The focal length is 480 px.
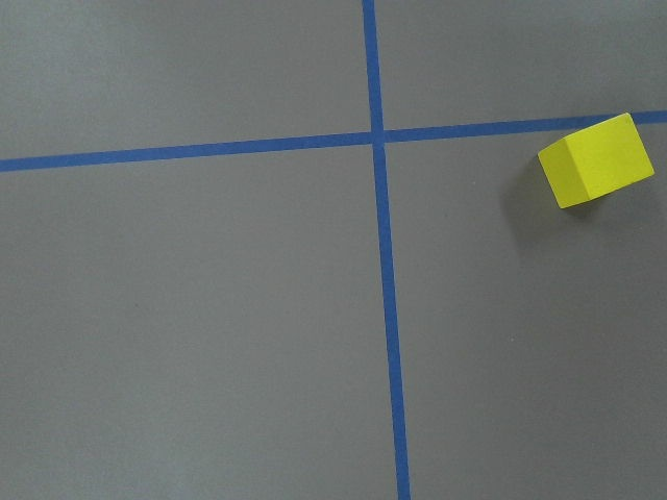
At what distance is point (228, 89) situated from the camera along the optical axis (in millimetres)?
400

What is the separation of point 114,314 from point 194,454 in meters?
0.133

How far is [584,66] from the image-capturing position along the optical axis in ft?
1.294

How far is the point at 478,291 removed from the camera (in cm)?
39.3

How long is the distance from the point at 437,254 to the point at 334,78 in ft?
0.551

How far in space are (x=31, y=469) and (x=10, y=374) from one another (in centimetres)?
8.0

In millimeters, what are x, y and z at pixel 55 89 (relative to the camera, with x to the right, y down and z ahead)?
(-232, -136, 403)

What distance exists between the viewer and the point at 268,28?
40.1 cm

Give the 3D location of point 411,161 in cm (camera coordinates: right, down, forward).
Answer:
(6.4, -7.4, 39.6)

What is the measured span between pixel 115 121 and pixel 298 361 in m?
0.251

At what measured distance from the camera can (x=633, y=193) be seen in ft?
1.284

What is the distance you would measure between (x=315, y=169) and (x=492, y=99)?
0.511 feet

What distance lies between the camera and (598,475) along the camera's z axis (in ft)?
1.274

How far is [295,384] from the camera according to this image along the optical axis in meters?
0.395

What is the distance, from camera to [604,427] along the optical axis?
0.389m

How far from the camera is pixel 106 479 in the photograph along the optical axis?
39.6cm

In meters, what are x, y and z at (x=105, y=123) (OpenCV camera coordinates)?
(-0.189, -0.107, 0.401)

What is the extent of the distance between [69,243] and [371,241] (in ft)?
0.819
